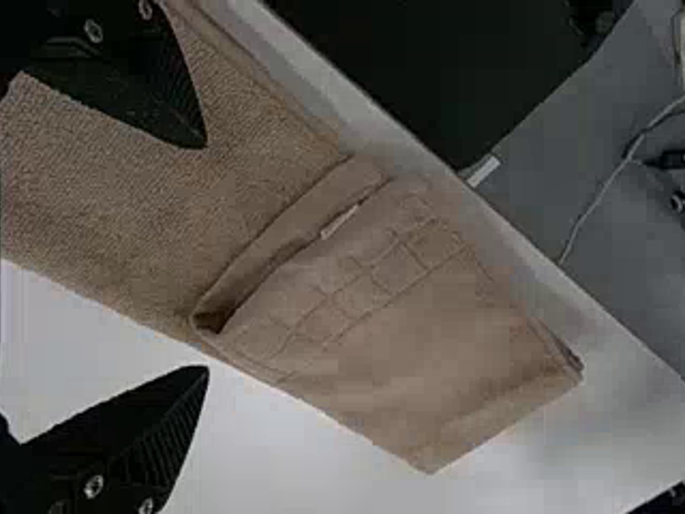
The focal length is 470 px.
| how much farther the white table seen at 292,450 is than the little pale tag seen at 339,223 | 13.8 centimetres |
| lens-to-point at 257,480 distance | 43.2 centimetres |
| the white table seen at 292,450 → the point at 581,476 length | 35.5 centimetres |
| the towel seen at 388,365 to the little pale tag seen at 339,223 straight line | 13.3 centimetres |
